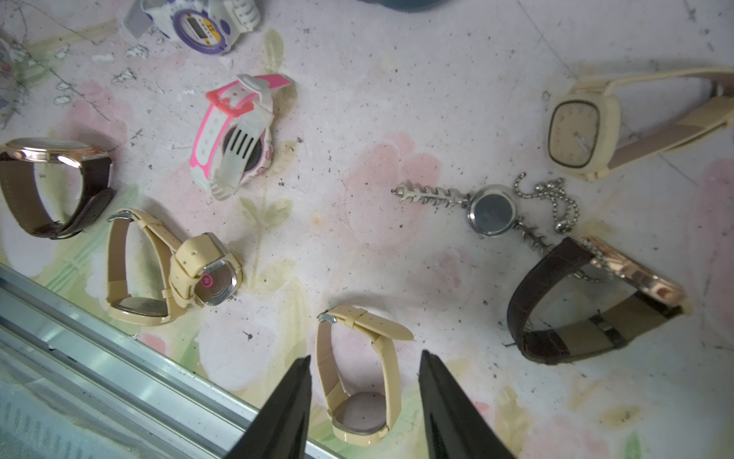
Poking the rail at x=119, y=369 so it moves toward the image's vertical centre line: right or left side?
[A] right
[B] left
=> B
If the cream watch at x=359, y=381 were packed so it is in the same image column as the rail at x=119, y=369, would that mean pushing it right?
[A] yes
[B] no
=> B
